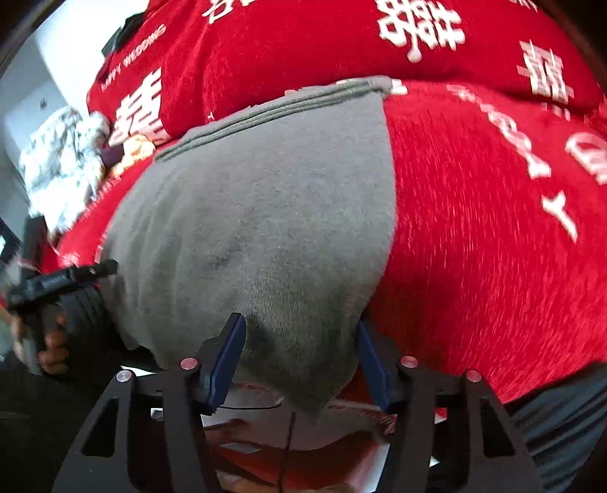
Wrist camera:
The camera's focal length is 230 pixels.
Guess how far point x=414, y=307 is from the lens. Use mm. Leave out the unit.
106
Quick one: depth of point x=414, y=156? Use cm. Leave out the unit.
13.9
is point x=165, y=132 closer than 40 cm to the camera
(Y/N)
N
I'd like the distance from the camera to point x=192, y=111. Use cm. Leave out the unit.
54.3
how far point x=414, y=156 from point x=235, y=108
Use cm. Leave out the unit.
56.4
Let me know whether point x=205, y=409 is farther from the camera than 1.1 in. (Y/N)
Y
